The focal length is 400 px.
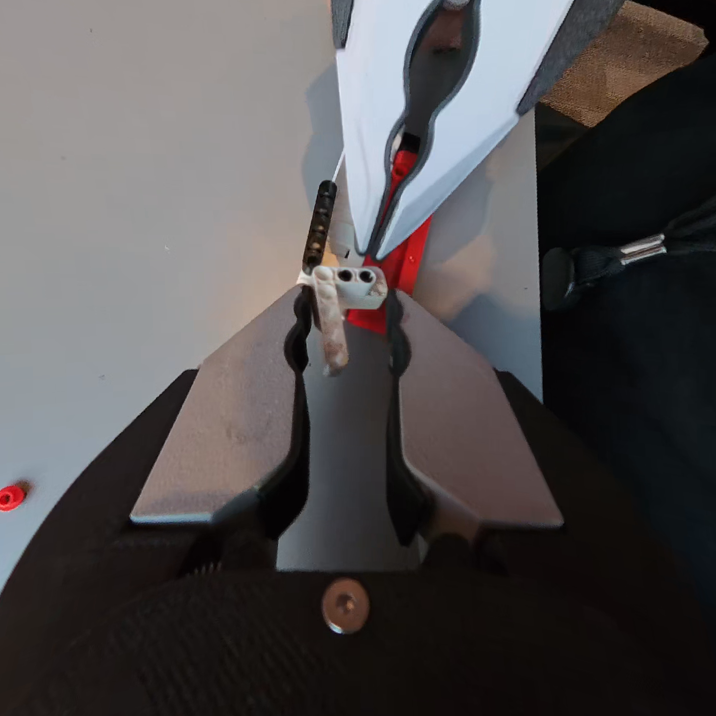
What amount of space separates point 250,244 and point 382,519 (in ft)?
0.414

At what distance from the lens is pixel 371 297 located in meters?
0.145

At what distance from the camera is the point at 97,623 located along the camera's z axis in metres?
0.053

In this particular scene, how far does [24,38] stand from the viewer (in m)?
0.164

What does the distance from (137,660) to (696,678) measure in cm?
6.6

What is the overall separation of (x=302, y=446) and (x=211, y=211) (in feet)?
0.435

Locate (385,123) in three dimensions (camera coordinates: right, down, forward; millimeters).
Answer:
(9, -75, 120)

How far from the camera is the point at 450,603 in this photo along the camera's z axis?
0.053 meters

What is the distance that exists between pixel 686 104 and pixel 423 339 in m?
0.189

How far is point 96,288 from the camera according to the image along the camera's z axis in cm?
15.3

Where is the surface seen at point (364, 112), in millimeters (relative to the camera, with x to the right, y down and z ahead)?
(2, -78, 119)

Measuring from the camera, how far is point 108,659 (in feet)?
0.156

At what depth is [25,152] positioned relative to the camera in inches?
6.13

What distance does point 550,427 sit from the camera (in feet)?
0.267

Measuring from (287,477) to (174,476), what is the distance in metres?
0.020

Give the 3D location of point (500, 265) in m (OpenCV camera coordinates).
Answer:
(0.069, -0.046, 0.191)

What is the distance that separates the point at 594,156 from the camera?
8.49 inches
